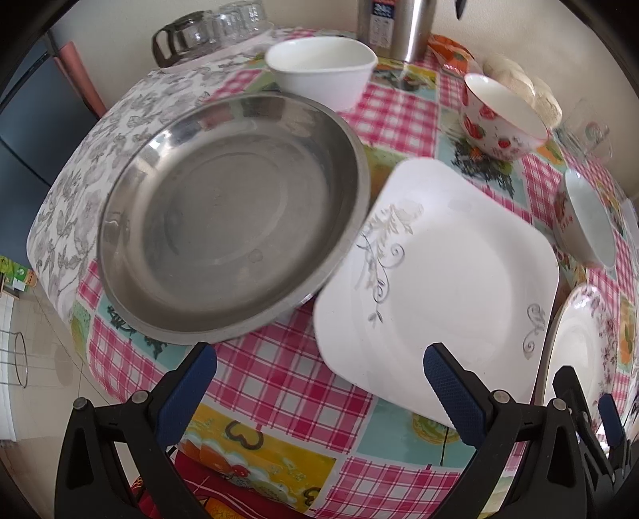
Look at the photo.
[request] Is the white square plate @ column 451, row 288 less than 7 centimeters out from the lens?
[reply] No.
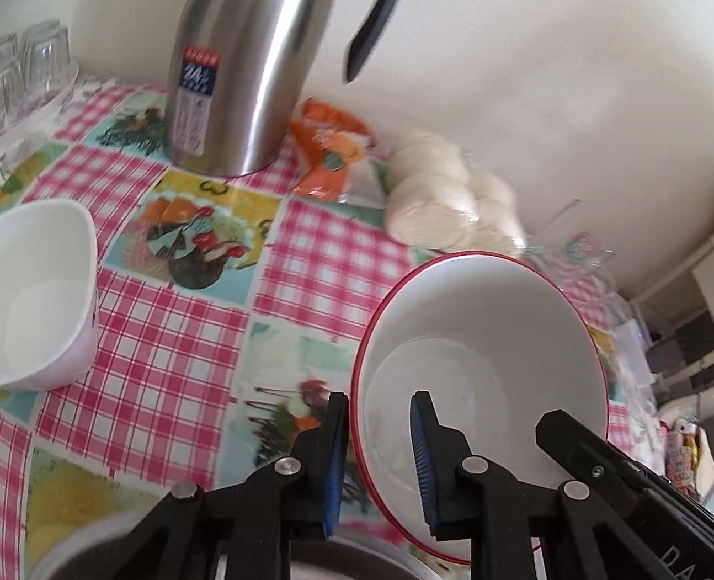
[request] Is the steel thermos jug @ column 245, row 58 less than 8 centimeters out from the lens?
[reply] No.
